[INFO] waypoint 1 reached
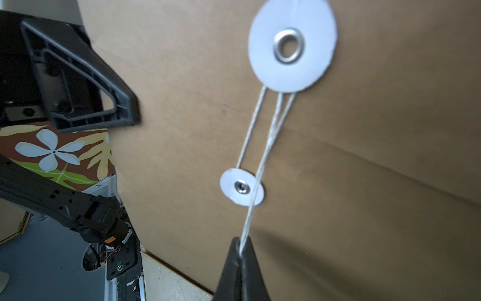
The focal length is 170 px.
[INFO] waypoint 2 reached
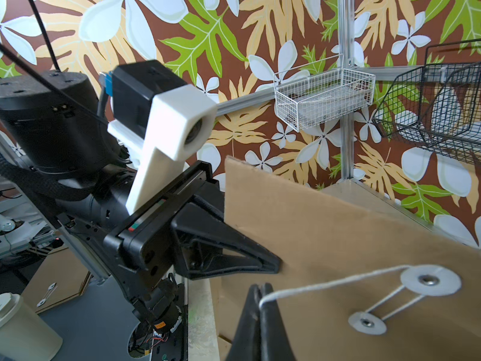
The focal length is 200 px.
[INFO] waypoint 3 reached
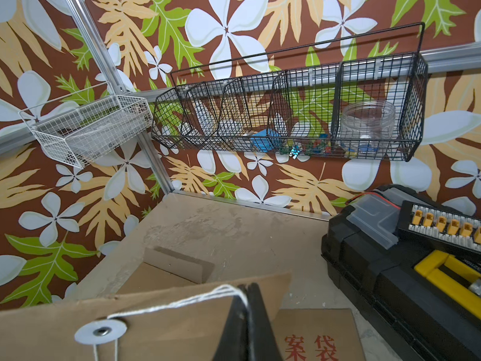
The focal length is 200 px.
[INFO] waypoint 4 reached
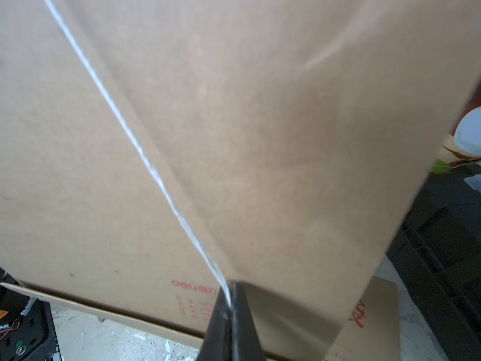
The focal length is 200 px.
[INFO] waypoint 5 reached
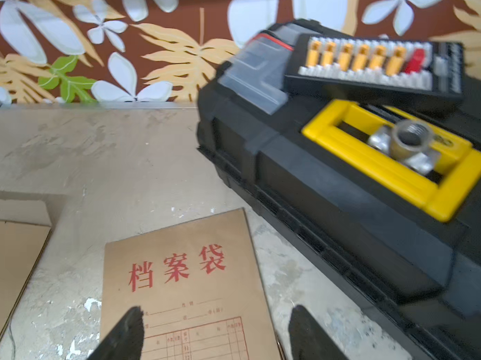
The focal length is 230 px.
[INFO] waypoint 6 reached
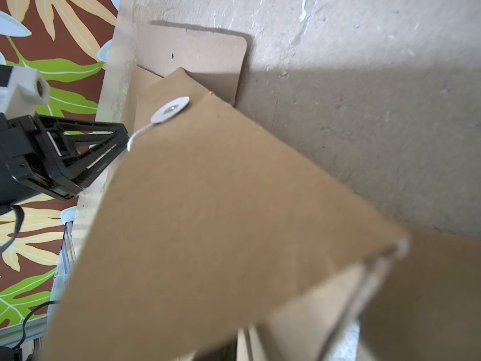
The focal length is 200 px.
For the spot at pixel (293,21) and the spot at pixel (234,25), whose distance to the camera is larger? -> The spot at pixel (234,25).
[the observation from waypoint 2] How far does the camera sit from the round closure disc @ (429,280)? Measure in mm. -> Approx. 95 millimetres.
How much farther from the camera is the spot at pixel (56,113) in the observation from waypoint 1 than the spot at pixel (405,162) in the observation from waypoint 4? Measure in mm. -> 64 millimetres.
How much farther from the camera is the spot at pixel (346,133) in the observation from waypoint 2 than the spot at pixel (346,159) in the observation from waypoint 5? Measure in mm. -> 575 millimetres.
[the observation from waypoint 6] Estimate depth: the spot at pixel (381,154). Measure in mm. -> Approx. 93 millimetres.
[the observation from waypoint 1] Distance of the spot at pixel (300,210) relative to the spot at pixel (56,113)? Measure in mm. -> Approx. 167 millimetres.
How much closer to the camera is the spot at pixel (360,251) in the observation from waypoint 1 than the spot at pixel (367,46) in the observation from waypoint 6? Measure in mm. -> 27 millimetres.
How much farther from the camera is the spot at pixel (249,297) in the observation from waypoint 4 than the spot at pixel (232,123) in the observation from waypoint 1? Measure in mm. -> 29 millimetres.
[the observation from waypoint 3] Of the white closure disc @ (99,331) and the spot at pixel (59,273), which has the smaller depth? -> The white closure disc @ (99,331).
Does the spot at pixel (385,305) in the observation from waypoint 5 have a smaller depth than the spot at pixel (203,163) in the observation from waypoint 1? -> No.
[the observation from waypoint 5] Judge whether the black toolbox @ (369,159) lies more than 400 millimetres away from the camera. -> No.
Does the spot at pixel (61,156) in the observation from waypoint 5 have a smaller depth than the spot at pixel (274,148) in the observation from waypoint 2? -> Yes.
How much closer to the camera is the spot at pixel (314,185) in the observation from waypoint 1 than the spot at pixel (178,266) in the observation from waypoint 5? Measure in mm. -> 282 millimetres.
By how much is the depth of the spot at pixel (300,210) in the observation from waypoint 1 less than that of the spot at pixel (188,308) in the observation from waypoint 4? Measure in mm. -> 41 millimetres.
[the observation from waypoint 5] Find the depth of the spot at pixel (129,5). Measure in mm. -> Approx. 403 millimetres.
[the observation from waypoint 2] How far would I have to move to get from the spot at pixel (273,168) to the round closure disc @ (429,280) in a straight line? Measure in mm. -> Approx. 704 millimetres.
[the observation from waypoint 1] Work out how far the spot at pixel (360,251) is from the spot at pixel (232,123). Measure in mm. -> Approx. 77 millimetres.
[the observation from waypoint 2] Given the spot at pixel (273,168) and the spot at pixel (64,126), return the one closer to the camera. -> The spot at pixel (64,126).
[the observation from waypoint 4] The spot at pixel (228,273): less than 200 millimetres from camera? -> Yes.
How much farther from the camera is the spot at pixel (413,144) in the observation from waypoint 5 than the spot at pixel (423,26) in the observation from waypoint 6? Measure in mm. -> 119 millimetres.
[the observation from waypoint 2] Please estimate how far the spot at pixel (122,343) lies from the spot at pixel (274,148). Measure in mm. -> Approx. 692 millimetres.
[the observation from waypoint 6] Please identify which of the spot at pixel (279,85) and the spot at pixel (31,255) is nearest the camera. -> The spot at pixel (279,85).
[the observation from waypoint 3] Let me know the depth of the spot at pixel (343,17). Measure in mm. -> Approx. 364 millimetres.
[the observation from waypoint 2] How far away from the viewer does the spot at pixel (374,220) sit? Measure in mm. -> Approx. 94 millimetres.
